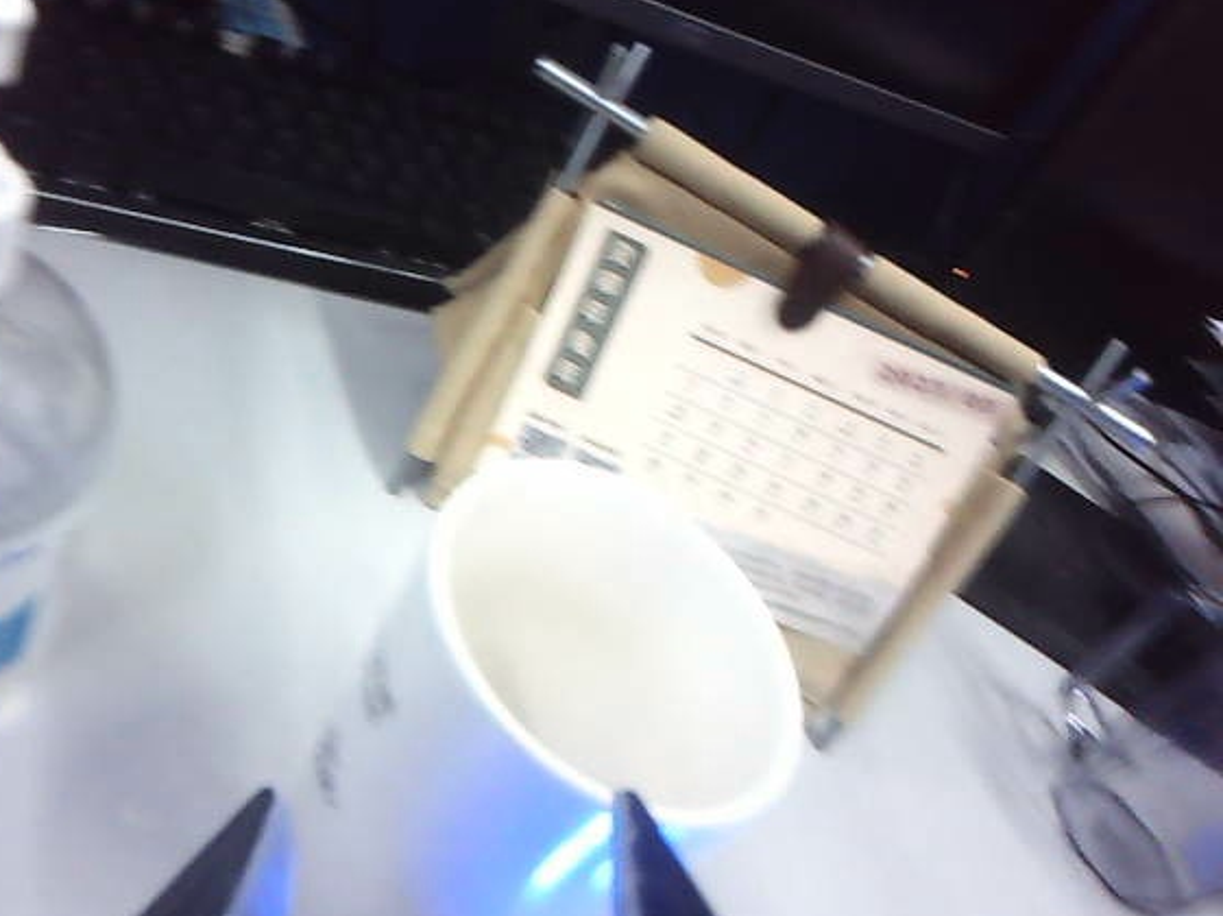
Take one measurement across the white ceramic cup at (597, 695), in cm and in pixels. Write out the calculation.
True size ≈ 9.5 cm
Edge pixels: (347, 695), (798, 695)
Size in pixels = 798 − 347 = 451 px
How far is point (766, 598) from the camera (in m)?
0.372
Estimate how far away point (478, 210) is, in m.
0.474
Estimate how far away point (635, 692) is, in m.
0.244
